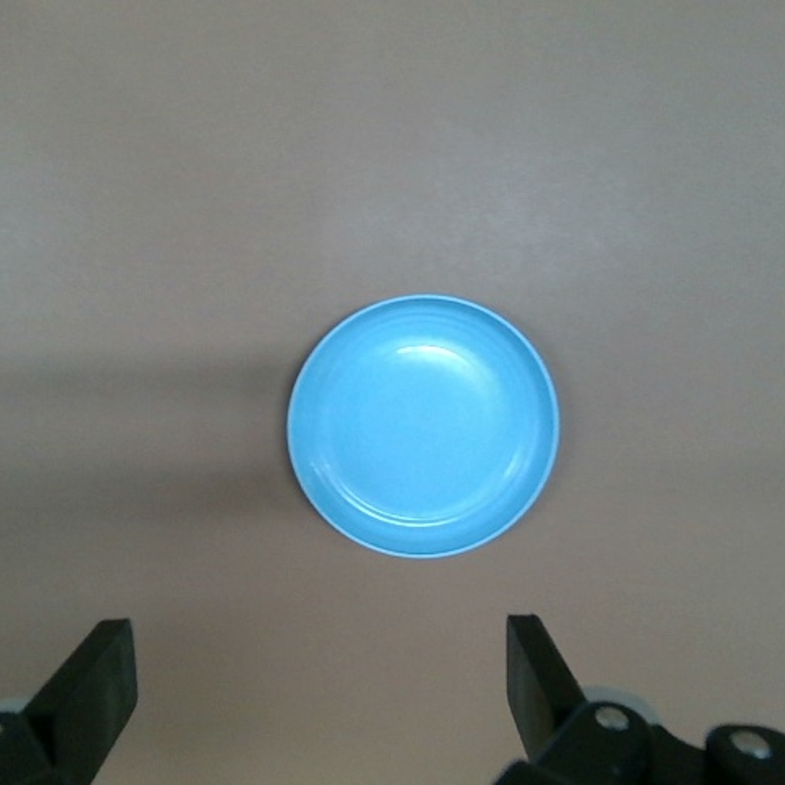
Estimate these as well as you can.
* **the blue plate physical width:** 19.8 cm.
